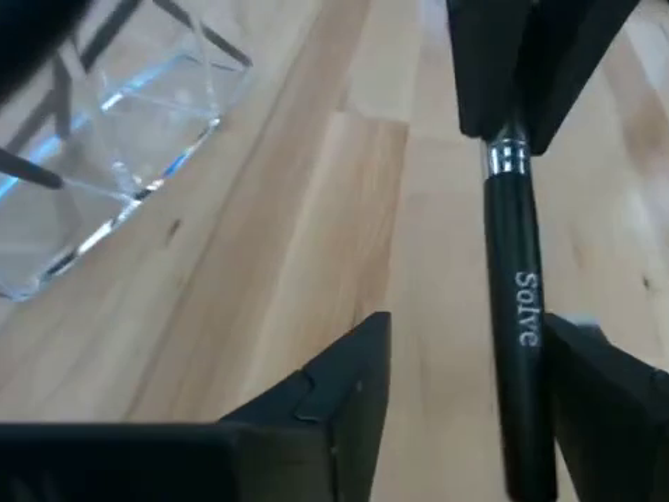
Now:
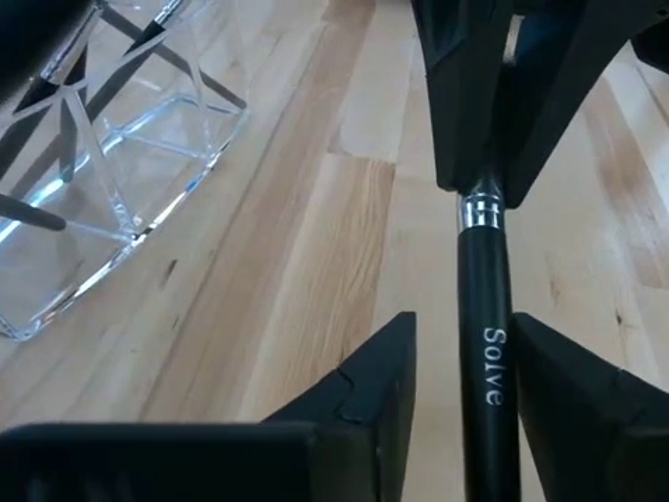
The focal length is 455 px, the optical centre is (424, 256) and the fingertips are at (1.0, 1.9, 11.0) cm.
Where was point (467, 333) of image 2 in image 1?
[497, 277]
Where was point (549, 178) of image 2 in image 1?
[569, 138]
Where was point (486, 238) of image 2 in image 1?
[513, 184]
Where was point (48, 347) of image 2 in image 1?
[46, 308]
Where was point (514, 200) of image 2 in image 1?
[540, 147]
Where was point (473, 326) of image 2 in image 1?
[503, 270]
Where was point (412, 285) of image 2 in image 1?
[427, 248]
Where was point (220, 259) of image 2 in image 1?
[225, 219]
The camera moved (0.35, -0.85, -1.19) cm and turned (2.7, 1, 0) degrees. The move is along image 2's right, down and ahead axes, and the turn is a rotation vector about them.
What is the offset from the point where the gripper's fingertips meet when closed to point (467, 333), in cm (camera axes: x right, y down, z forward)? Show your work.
Match in image 1: (497, 277)
Lens distortion: small
With the camera's turn undone = (497, 277) rotated by (-2.7, -1, 0) degrees = (489, 298)
Disparity in y = 298 - 333 = -35 px
Pixels from centre = 298 - 256 = 42 px
Depth = (focal length × move down - pixels from centre × move ahead) / disparity = (455 × (-0.85) - 42 × (-1.19)) / (-35) = (-386.75 - (-49.98)) / (-35) = -336.77 / (-35) = 9.6 cm
Right of the camera = (x - centre x) × depth / focal length = (467 - 424) × 9.6 / 455 = 0.9 cm
Down from the camera = (y - centre y) × depth / focal length = (333 - 256) × 9.6 / 455 = 1.6 cm
Offset = (right, down, depth) - fingertips = (0.9, 1.6, 9.6) - (1.0, 1.9, 11.0) = (-0.1, -0.3, -1.4) cm
If I closed now, would that point be between the fingertips? yes
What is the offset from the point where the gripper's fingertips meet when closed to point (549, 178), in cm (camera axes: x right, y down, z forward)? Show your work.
Match in image 1: (569, 138)
Lens distortion: small
With the camera's turn undone = (569, 138) rotated by (-2.7, -1, 0) degrees = (559, 161)
Disparity in y = 161 - 178 = -17 px
Pixels from centre = 161 - 256 = -95 px
Depth = (focal length × move down - pixels from centre × move ahead) / disparity = (455 × (-0.85) - (-95) × (-1.19)) / (-17) = (-386.75 - 113.05) / (-17) = -499.8 / (-17) = 29.4 cm
Right of the camera = (x - centre x) × depth / focal length = (549 - 424) × 29.4 / 455 = 8.1 cm
Down from the camera = (y - centre y) × depth / focal length = (178 - 256) × 29.4 / 455 = -5.0 cm
Offset = (right, down, depth) - fingertips = (8.1, -5.0, 29.4) - (1.0, 1.9, 11.0) = (7.1, -6.9, 18.4) cm
If I closed now, would that point be between the fingertips? no
